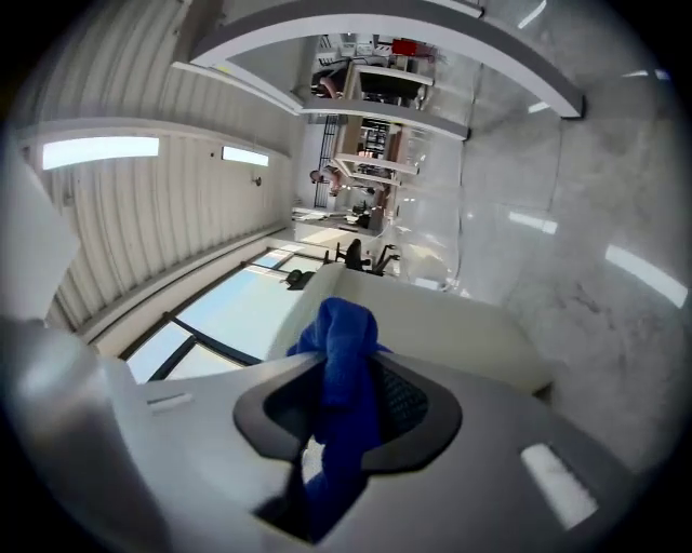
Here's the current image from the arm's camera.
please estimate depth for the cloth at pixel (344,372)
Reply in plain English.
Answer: Looks like 0.08 meters.
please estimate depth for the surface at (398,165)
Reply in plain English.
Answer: Looks like 1.15 meters.
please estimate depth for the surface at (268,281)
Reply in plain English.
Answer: Looks like 2.60 meters.
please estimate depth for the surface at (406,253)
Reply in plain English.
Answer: Looks like 1.20 meters.
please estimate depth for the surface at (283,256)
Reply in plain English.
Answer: Looks like 3.43 meters.
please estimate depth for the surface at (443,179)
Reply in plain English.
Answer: Looks like 0.69 meters.
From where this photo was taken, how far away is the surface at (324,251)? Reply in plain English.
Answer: The depth is 3.40 meters.
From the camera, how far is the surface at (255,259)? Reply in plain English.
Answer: Roughly 3.15 meters from the viewpoint.
